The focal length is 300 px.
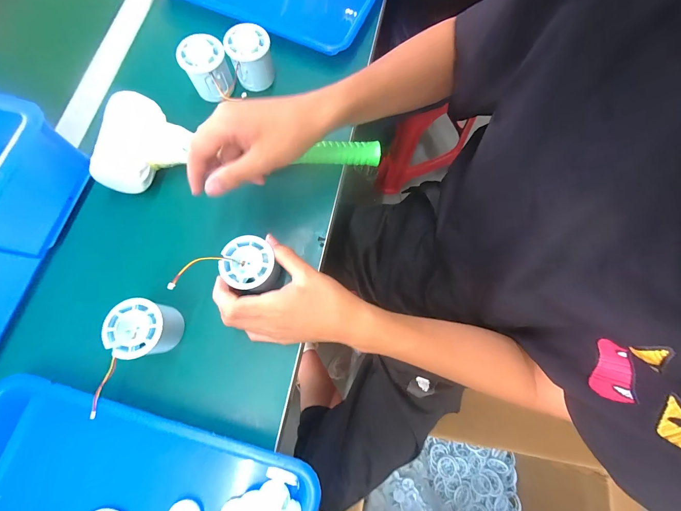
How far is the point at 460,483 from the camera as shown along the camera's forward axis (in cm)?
87.1

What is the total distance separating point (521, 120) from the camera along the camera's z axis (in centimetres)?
24.5

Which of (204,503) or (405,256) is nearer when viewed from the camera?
(204,503)

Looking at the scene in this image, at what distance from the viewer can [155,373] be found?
12.80 inches

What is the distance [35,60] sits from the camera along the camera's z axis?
1046 millimetres

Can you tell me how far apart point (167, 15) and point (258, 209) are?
35.0 centimetres

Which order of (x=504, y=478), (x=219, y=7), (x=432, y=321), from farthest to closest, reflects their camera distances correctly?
1. (x=504, y=478)
2. (x=219, y=7)
3. (x=432, y=321)

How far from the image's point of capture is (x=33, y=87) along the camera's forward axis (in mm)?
1108

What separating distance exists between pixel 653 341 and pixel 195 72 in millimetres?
514

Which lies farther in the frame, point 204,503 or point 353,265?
point 353,265

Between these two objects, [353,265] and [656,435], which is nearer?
[656,435]

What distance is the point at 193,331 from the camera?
1.158 feet

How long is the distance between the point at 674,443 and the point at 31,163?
1.989ft

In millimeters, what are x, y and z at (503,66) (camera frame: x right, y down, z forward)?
(142, -165, 258)

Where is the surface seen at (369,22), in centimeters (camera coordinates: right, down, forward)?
(4.6, -36.8, 46.8)

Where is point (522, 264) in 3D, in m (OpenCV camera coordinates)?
(0.173, 0.009, 0.280)

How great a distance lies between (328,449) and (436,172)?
95.9 centimetres

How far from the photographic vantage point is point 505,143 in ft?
0.878

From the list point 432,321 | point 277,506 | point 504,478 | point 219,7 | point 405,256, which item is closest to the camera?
point 277,506

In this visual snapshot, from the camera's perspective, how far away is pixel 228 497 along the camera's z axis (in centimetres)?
29.1

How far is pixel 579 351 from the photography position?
29.1 centimetres

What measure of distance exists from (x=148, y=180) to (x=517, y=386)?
48.5 cm

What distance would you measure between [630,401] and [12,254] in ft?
1.955
